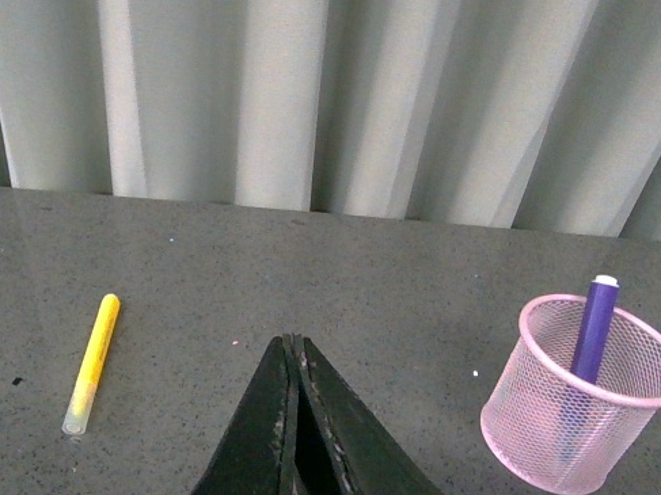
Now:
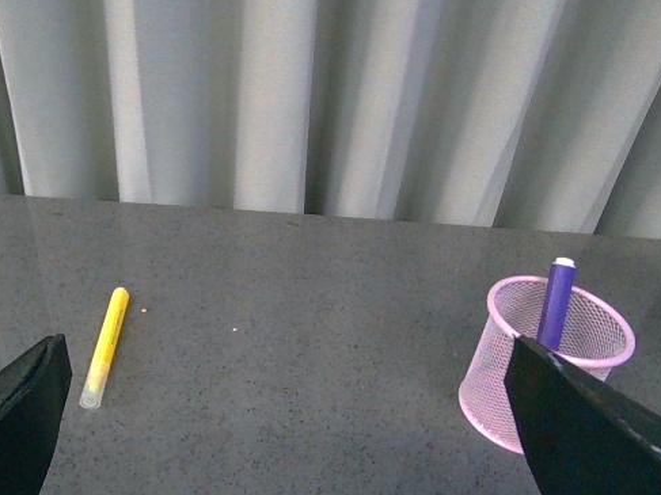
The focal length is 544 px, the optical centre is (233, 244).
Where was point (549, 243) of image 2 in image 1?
[572, 247]
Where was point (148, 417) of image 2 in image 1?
[138, 444]
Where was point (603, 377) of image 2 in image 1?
[647, 418]
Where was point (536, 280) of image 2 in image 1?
[572, 298]
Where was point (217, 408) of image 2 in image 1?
[215, 435]
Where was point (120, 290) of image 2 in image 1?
[110, 297]
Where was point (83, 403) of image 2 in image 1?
[66, 429]
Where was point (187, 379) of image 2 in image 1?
[182, 400]
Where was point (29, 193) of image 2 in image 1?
[15, 185]
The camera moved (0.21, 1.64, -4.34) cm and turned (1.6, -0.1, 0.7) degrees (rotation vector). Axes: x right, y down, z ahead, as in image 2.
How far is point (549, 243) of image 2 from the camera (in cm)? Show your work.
Match in image 1: (572, 247)
Lens distortion: small
With the camera's turn undone = (572, 247) rotated by (-1.6, 0.1, -0.7) degrees = (574, 258)
Parallax in x = 574 - 549 = 25 px
Pixels from centre = 574 - 233 = 341 px
Depth = (focal length × move right - pixels from centre × move ahead) / parallax = (544 × 0.21 - 341 × (-4.34)) / 25 = (114.24 - (-1479.94)) / 25 = 1594.18 / 25 = 63.8 cm
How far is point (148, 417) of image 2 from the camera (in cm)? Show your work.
Match in image 1: (138, 444)
Lens distortion: small
With the camera's turn undone = (138, 444) rotated by (-1.6, 0.1, -0.7) degrees = (141, 463)
Parallax in y = 463 - 417 = 46 px
Pixels from centre = 463 - 244 = 219 px
Depth = (focal length × move down - pixels from centre × move ahead) / parallax = (544 × 1.64 - 219 × (-4.34)) / 46 = (892.16 - (-950.46)) / 46 = 1842.62 / 46 = 40.1 cm
